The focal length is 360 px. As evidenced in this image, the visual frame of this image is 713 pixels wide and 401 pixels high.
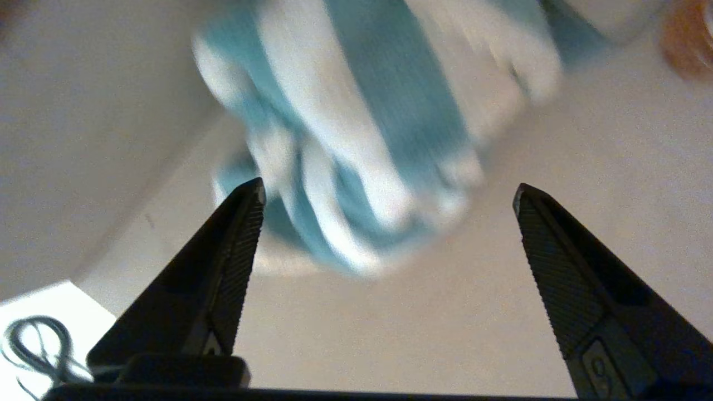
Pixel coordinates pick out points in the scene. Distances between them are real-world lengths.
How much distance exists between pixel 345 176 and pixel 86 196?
0.479 ft

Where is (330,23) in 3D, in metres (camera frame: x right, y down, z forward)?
(-0.009, -0.063, 0.125)

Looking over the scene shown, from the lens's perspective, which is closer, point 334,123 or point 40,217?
point 334,123

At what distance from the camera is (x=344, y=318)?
10.36 inches

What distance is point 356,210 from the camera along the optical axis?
0.19 meters

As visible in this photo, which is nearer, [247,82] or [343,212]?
[247,82]

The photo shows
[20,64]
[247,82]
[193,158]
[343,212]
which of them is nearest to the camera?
[20,64]

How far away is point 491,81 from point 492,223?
0.15m

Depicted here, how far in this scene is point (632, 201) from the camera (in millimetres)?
267

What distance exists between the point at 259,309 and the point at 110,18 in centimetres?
19.5

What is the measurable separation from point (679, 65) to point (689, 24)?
34 millimetres

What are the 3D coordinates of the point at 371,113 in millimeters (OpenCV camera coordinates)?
(5, -33, 134)

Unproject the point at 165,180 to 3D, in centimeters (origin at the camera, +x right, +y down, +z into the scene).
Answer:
(-13.4, -1.7, 25.4)

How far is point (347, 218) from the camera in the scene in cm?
19.5

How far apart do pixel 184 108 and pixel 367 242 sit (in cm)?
13.7

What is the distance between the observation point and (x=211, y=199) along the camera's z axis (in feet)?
0.84

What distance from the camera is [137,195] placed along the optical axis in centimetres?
25.0

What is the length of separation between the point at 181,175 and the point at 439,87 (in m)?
0.20

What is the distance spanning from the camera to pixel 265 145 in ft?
0.60

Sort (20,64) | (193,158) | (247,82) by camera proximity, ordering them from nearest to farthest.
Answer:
(20,64)
(247,82)
(193,158)

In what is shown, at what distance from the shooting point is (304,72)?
5.20 inches

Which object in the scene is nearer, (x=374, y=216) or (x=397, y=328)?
(x=374, y=216)

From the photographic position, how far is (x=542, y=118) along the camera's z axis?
0.858 feet
